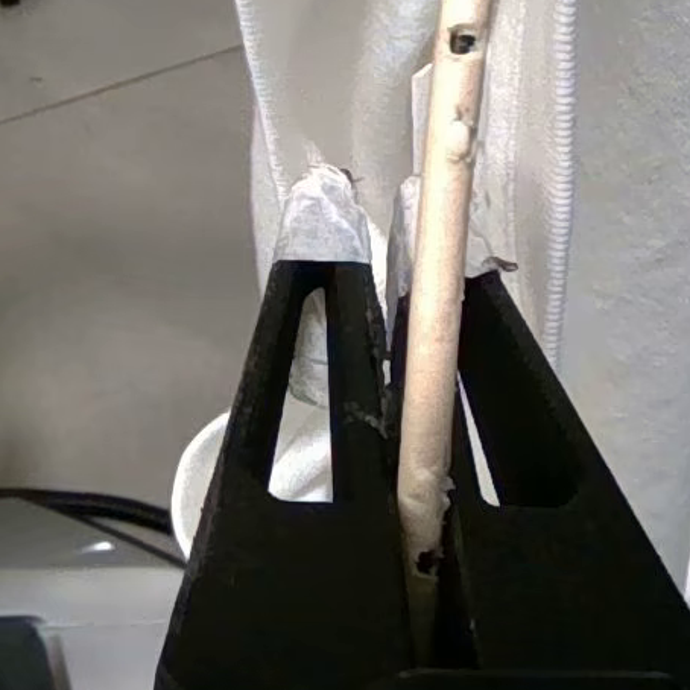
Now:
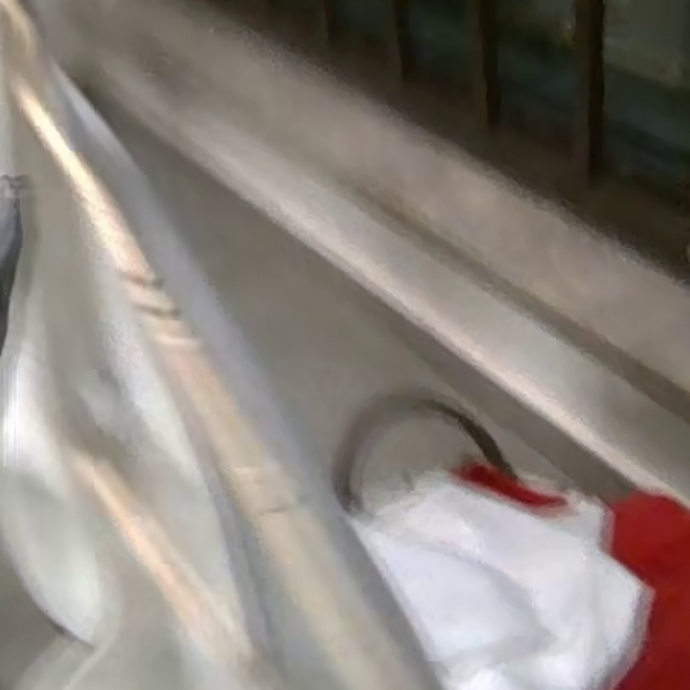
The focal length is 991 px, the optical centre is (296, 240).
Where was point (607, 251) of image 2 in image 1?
out of view
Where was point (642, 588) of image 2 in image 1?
out of view
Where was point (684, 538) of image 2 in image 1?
out of view
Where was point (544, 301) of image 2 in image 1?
out of view
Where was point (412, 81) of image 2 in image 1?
out of view
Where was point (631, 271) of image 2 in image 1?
out of view
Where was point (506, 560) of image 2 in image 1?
out of view
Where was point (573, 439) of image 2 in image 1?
out of view
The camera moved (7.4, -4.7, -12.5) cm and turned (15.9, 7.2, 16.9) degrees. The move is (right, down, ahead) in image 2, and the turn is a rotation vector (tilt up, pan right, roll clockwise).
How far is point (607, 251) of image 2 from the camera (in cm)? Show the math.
Match in image 1: out of view, so can't triangulate
Depth by eye ≈ 90.2 cm
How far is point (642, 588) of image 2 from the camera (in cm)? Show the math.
Match in image 1: out of view, so can't triangulate
Depth by eye ≈ 55.6 cm
